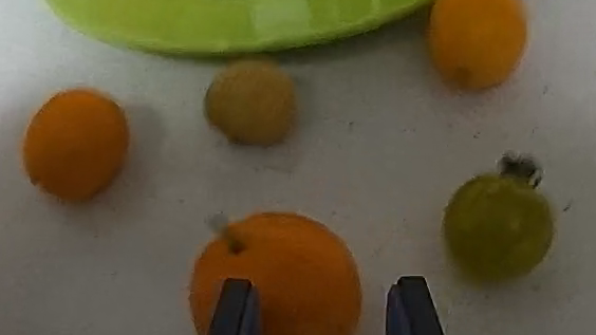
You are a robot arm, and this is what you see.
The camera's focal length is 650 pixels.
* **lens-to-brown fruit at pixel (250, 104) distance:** 0.19m.
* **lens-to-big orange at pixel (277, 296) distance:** 0.11m.
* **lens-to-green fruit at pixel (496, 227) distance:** 0.15m.
